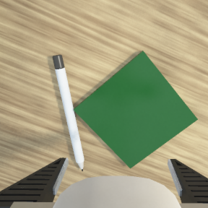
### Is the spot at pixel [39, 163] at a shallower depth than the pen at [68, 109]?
No.

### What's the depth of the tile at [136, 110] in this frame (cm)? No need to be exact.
Approx. 21 centimetres.

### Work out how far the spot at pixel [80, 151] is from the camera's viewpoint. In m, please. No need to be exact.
Approx. 0.23 metres.

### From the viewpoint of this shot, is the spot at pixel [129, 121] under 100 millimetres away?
No.

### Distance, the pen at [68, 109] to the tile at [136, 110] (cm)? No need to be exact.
Approx. 7 centimetres.

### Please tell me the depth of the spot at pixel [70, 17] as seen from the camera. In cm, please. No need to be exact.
Approx. 19 centimetres.

